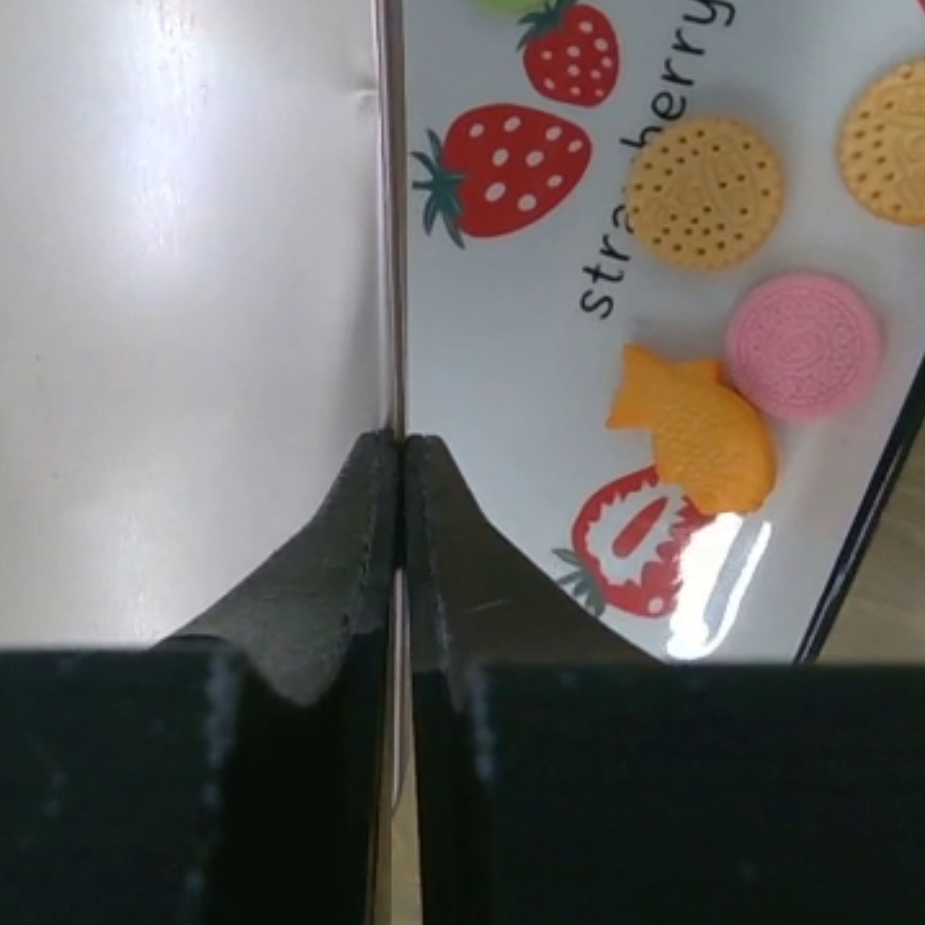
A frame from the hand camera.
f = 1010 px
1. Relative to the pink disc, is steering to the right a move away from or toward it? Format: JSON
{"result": "toward"}
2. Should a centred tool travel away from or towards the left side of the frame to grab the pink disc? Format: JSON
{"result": "away from"}
